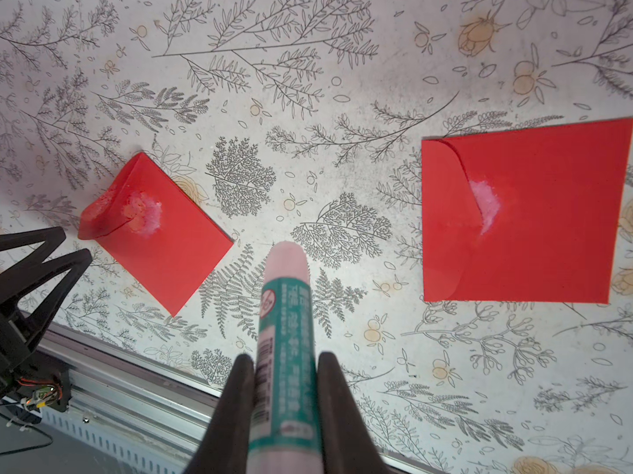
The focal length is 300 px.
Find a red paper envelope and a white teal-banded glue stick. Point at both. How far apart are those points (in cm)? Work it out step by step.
Red paper envelope: at (519, 192), depth ≈ 18.2 cm
White teal-banded glue stick: at (284, 449), depth ≈ 6.3 cm
Difference in the image plane ≈ 15.5 cm
Depth difference = 18.2 - 6.3 = 11.9 cm
Total distance = √(difference in the image plane² + depth difference²) = √(15.5² + 11.9²) = 19.5 cm
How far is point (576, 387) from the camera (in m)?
0.202
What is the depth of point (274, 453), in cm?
6.2
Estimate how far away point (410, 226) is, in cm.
20.3
